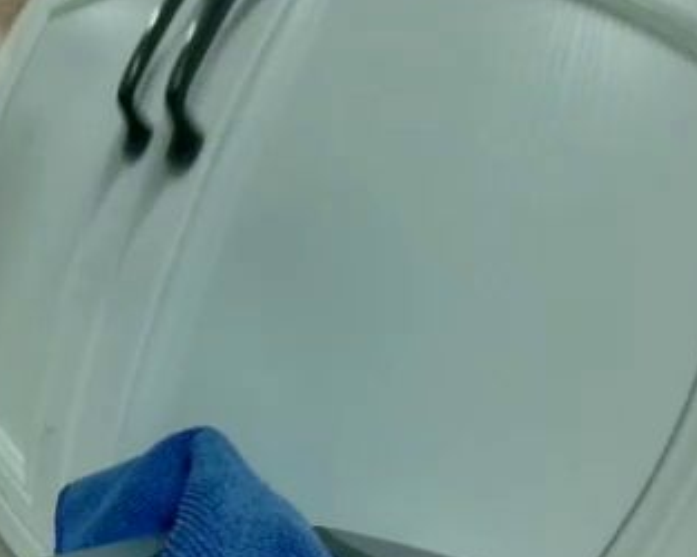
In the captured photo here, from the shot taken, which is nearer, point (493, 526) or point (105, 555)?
point (105, 555)

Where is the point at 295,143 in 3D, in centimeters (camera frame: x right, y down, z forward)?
(-1.9, -5.4, 13.5)

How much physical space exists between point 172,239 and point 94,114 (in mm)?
123

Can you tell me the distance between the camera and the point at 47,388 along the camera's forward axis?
0.464 ft

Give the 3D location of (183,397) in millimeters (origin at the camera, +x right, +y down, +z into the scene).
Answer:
(-68, 48, 123)

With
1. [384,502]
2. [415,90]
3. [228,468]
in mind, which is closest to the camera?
[228,468]

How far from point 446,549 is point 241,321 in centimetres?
11.4

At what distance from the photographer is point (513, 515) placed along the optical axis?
0.10m

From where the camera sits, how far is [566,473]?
0.10 metres

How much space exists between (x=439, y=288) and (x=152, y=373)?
12.3cm

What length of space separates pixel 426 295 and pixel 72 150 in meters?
0.22

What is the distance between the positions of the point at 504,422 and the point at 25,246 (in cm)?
28.6

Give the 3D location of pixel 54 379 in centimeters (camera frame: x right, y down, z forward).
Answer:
(-16.8, 5.1, 14.1)

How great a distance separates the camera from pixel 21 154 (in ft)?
0.62

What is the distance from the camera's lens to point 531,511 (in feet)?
0.31

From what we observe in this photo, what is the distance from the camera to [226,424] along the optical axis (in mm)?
117

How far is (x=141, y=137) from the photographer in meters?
0.15

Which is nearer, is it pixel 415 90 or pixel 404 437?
pixel 404 437

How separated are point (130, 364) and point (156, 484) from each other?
2.68 inches

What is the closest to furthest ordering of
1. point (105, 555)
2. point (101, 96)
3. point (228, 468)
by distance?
point (105, 555), point (228, 468), point (101, 96)

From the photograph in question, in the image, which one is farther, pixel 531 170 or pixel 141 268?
pixel 141 268

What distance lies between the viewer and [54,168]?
174 mm

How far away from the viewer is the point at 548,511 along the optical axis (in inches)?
3.68
